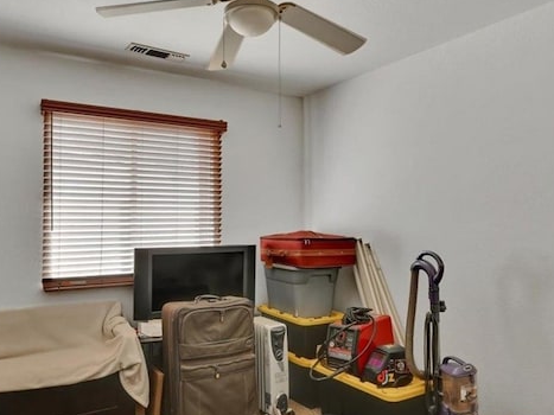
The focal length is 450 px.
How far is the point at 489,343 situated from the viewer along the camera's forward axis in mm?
2611

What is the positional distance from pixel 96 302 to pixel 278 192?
5.84 feet

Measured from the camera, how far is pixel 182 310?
257 centimetres

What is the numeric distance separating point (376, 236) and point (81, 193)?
215 cm

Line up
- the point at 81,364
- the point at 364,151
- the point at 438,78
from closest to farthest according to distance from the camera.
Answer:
the point at 81,364 < the point at 438,78 < the point at 364,151

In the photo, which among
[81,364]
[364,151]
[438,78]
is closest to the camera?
[81,364]

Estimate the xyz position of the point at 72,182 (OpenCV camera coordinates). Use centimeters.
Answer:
(-141, -18, 300)

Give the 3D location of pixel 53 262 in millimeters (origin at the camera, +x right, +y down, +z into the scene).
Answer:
(-1513, 374, 2923)

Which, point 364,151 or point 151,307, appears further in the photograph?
point 364,151

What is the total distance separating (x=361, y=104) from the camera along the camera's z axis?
3.55m

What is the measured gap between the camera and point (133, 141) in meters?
3.25

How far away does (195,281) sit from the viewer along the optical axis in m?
3.13

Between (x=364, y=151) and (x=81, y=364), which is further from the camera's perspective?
(x=364, y=151)

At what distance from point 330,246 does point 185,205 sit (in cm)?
117

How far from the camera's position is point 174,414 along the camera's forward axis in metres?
2.53

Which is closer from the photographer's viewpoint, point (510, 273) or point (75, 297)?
point (510, 273)

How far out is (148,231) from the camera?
10.8 ft

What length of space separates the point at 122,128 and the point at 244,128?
1041mm

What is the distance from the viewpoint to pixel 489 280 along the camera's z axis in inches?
103

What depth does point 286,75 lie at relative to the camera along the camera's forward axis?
3.51 m

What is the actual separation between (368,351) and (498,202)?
114 cm

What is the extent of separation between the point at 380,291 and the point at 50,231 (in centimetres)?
233

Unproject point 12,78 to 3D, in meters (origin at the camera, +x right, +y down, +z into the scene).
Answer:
(-1.73, -0.84, 2.83)
